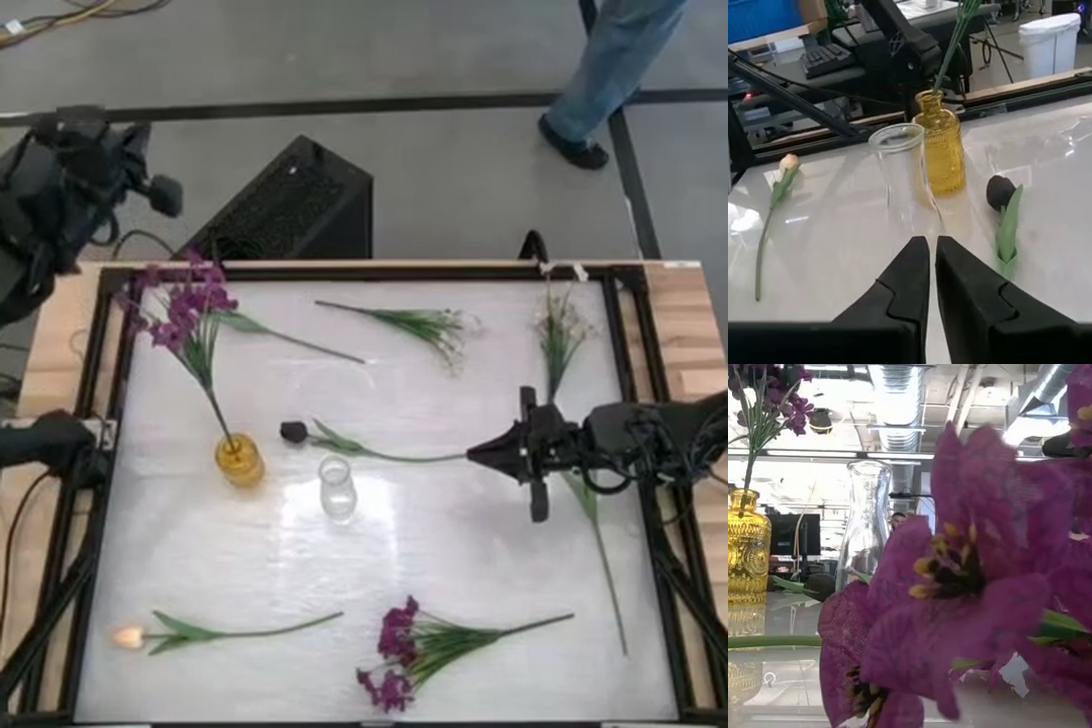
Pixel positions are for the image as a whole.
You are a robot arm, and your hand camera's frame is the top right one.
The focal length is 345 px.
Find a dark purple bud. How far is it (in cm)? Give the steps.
Location: (999, 192)
Edges: (991, 206), (1005, 177)
Apparent size = √((1005 - 991)² + (206 - 177)²) = 32 px
Actual size ≈ 3.7 cm
Depth = focal length × actual size / apparent size = 345 × 3.7 / 32 = 39.9 cm
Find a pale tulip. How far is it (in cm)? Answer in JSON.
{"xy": [788, 165], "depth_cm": 58.5}
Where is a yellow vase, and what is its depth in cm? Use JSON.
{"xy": [940, 143], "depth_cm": 42.8}
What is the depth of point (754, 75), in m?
0.590
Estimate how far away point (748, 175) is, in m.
0.656
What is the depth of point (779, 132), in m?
0.804
